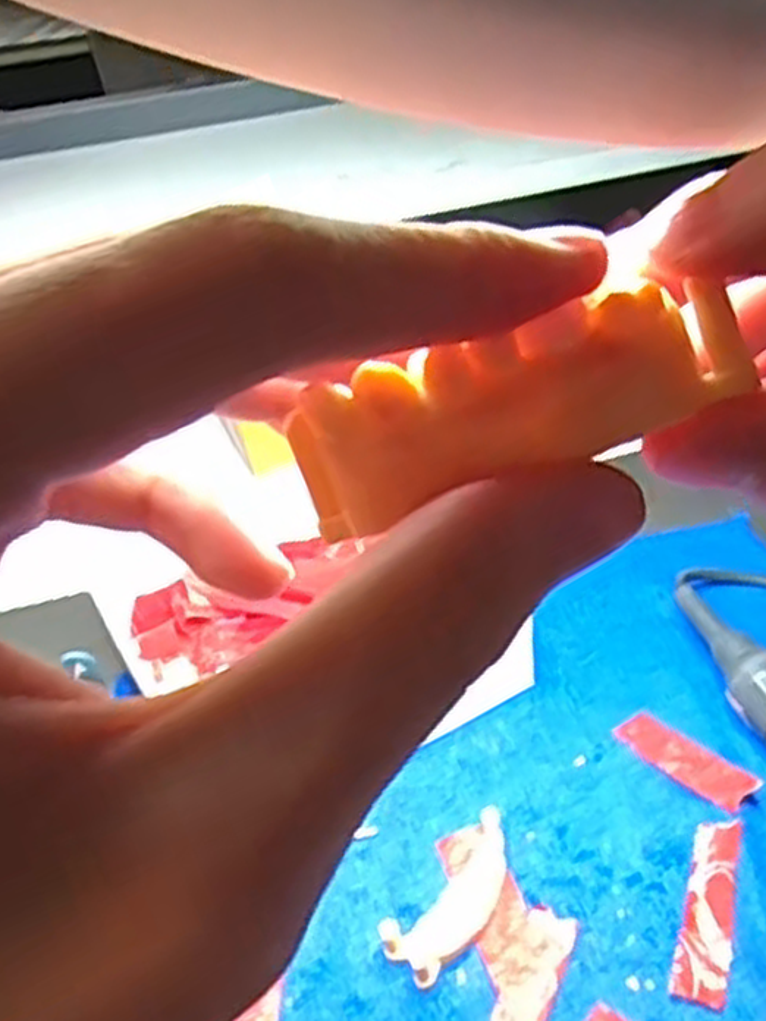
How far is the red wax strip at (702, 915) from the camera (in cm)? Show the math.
Endpoints: (732, 819), (700, 1007)
Real span ≈ 6.0 cm
Span in pixels = √((732 - 700)² + (1007 - 819)²) = 191 px
Focal length ≈ 1070 px
Distance = focal length · real span / span in pixels = 1070 · 6.0 / 191 = 33.6 cm
